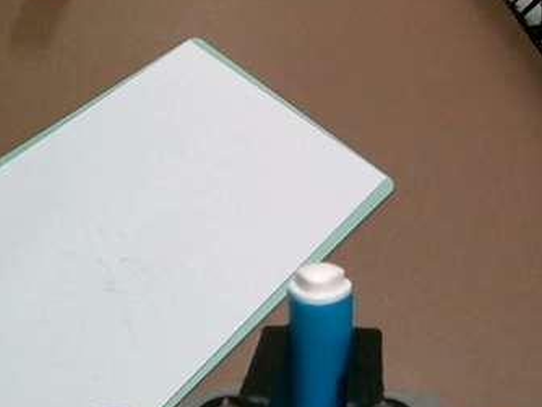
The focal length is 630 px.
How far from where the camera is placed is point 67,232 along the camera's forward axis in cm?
44.3

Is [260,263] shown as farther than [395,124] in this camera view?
No

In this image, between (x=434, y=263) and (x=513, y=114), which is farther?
(x=513, y=114)

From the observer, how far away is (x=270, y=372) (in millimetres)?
142

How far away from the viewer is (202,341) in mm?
398

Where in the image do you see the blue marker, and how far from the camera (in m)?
[322, 396], 0.158 m

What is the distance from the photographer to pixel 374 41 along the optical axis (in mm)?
534

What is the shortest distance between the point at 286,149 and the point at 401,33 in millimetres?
166

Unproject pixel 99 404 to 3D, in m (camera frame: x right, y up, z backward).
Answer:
(-0.094, -0.112, -0.382)

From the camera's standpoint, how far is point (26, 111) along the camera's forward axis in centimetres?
50.3

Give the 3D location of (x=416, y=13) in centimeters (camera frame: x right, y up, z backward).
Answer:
(13.3, 17.4, -55.2)

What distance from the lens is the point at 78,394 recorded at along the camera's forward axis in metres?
0.385

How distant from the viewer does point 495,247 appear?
0.423 metres

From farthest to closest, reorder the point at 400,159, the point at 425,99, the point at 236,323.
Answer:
the point at 425,99 > the point at 400,159 > the point at 236,323

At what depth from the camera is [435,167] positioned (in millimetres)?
460

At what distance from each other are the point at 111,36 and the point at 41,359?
0.274 m

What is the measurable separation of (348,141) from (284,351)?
336 mm

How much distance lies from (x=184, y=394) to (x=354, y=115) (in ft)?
0.778
